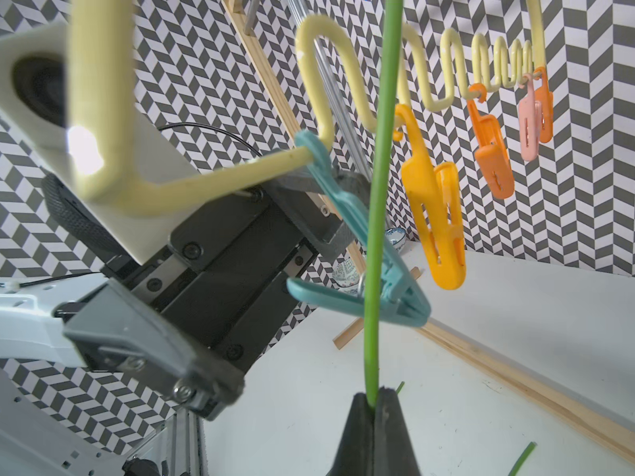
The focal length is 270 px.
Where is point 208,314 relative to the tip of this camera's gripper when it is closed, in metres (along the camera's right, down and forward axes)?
(-0.068, -0.018, 0.049)

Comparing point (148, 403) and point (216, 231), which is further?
point (148, 403)

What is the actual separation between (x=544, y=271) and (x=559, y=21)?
0.379 m

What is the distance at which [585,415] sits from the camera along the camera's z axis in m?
0.234

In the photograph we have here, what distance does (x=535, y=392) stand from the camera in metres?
0.282

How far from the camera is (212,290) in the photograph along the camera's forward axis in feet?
0.467

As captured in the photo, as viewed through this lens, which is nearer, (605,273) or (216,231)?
(216,231)

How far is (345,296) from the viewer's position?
9.0 cm

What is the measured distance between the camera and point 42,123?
0.360 ft

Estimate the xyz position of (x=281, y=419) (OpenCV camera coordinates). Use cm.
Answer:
(-6.5, 32.1, 50.6)

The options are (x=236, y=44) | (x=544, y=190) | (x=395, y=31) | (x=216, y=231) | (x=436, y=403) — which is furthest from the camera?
(x=236, y=44)

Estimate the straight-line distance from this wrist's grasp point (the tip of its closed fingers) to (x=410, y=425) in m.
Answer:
0.359

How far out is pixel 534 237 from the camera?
46.7cm

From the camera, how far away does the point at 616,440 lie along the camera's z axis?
0.211 m

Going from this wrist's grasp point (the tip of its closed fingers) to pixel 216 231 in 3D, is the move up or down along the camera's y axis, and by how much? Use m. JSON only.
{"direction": "up", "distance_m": 0.057}

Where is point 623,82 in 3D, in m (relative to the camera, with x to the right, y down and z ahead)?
(0.381, -0.184, 0.284)

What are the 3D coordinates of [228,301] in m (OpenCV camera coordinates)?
(-0.045, 0.031, 0.145)

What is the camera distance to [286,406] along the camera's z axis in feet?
1.723

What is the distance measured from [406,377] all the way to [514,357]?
0.170 meters

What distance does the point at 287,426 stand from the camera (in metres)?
0.485

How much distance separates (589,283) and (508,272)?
0.131 m

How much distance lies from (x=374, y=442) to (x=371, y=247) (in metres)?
0.049

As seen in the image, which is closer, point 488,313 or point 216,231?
point 216,231

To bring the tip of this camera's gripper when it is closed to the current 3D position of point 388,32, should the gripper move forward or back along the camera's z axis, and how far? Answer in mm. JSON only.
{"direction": "back", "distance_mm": 30}

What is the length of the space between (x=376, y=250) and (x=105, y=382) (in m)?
0.820

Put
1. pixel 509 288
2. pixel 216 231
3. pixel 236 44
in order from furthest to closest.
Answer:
pixel 236 44
pixel 509 288
pixel 216 231

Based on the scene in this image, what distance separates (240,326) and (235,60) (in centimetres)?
71.8
